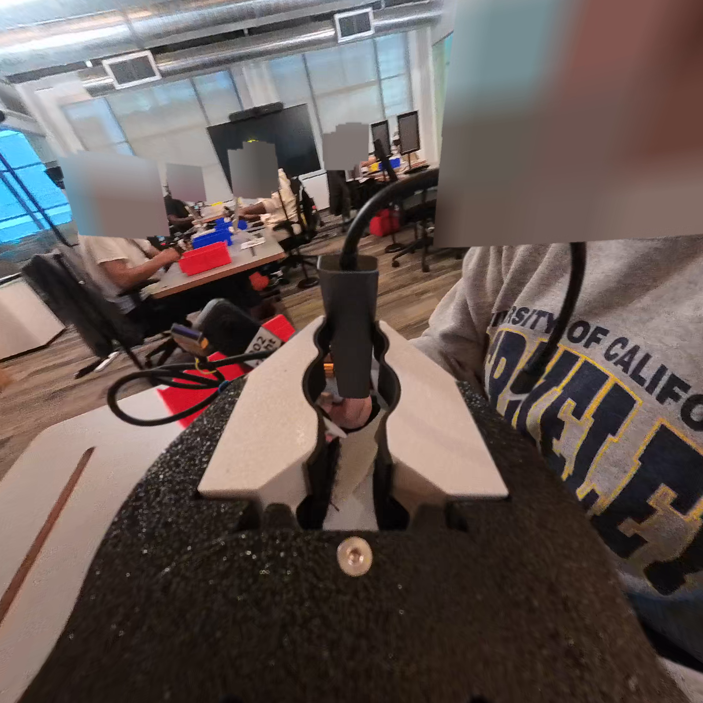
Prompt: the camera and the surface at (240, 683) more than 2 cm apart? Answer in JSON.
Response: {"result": true}

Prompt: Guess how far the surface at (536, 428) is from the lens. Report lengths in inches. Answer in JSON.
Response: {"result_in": 12.3}

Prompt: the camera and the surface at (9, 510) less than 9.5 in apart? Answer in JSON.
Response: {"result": false}

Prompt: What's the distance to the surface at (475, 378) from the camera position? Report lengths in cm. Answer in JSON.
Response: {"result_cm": 42.7}

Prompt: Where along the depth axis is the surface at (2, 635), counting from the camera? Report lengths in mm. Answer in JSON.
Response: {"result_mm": 338}

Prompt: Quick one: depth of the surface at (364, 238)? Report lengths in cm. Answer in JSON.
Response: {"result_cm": 422.5}

